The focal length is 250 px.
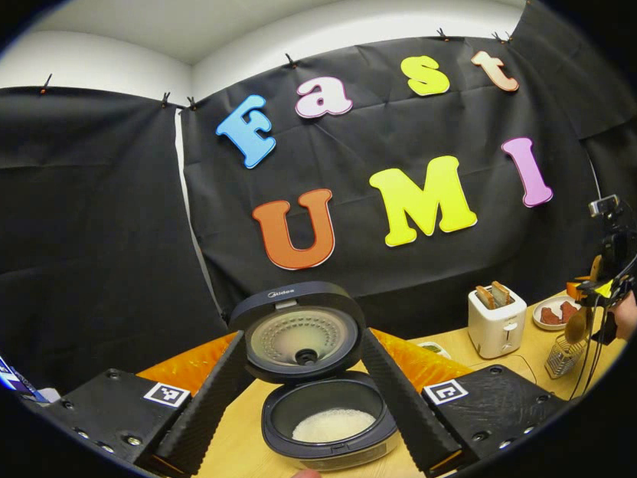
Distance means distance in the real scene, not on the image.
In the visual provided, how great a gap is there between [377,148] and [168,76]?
1.612 meters

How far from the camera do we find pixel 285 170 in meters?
0.864

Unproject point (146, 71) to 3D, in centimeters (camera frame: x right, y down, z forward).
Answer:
(-115.4, -126.1, 94.1)

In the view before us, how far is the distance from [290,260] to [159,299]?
506mm

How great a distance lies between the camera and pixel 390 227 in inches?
30.16

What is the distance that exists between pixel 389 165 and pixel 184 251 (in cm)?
83.7

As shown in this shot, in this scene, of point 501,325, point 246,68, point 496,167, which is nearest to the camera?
point 501,325

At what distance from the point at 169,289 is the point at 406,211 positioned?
0.880 meters

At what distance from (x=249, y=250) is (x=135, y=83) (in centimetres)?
143.0

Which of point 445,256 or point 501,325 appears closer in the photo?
point 501,325

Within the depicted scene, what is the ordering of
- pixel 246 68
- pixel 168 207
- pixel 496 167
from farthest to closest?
pixel 246 68 > pixel 168 207 > pixel 496 167

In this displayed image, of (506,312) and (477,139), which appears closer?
(506,312)

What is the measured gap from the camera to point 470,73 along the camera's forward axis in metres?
0.625

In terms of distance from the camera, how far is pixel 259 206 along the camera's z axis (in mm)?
878

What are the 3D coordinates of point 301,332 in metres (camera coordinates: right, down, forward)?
(-0.025, 0.160, 0.345)

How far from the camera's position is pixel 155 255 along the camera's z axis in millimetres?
729

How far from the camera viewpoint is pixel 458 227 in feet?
2.272

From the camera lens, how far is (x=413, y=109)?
71.7 cm

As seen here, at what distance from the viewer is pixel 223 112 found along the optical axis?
0.878m

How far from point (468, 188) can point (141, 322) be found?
47.09 inches

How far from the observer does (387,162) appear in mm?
773

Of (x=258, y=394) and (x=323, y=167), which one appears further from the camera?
(x=323, y=167)

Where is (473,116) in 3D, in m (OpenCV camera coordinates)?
(0.570, -0.491, 0.645)
